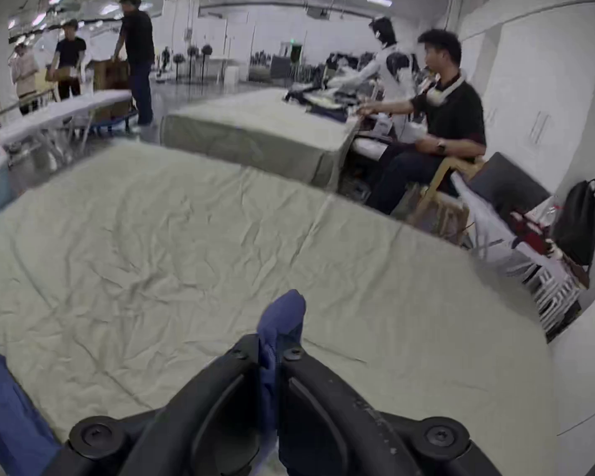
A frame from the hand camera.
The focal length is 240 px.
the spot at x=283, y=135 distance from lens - 1.167m
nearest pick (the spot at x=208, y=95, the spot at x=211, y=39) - the spot at x=208, y=95
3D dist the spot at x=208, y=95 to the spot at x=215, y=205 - 4.777m
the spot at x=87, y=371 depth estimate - 0.244m
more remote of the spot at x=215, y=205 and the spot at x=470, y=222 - the spot at x=470, y=222
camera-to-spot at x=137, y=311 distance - 0.354m
